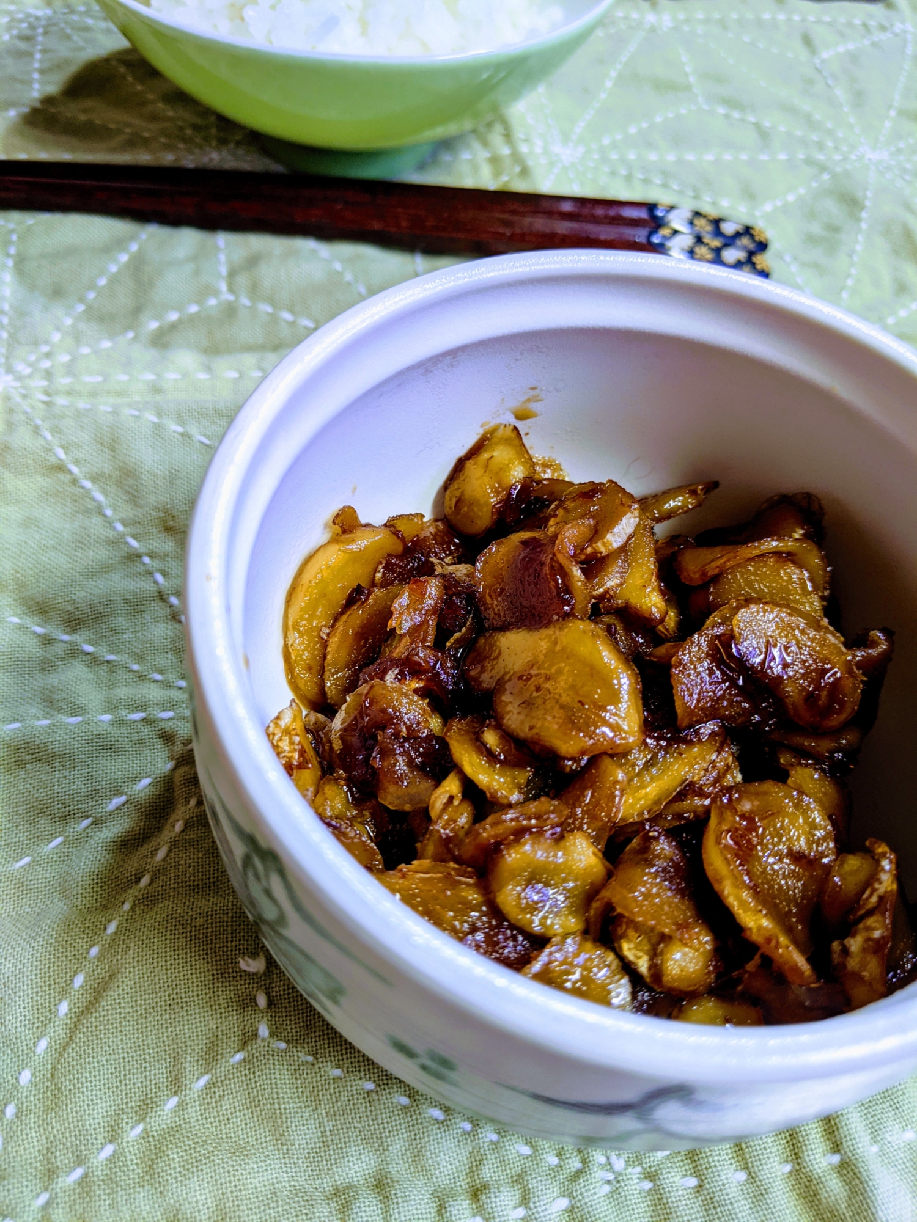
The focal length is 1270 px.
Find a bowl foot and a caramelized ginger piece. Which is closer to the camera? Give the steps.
Bowl foot: pixel (346, 159), depth ~ 29.6 cm
Caramelized ginger piece: pixel (771, 866), depth ~ 17.6 cm
Compare the depths: 17.6 < 29.6
Answer: caramelized ginger piece
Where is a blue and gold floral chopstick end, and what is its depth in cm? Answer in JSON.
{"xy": [708, 238], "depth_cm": 27.3}
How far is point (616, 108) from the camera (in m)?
0.32
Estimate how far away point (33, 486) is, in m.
0.24
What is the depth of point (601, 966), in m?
0.17
